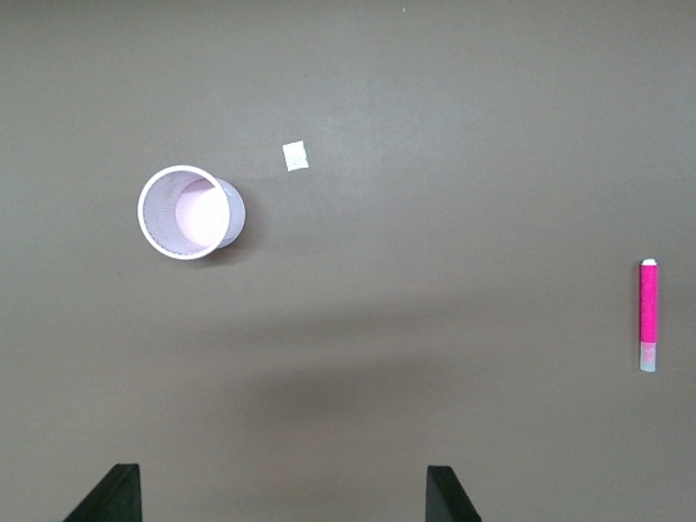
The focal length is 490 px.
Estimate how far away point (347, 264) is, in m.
0.569
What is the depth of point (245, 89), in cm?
54.0
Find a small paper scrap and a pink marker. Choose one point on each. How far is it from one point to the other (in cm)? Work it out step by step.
Small paper scrap: at (293, 150), depth ≈ 54.9 cm
Pink marker: at (650, 272), depth ≈ 54.6 cm
Gap in the image plane ≈ 42.7 cm
Depth gap = 54.9 − 54.6 = 0.3 cm
Total distance = √(gap in the image plane² + depth gap²) = √(42.7² + 0.3²) = 42.7 cm
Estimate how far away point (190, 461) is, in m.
0.621
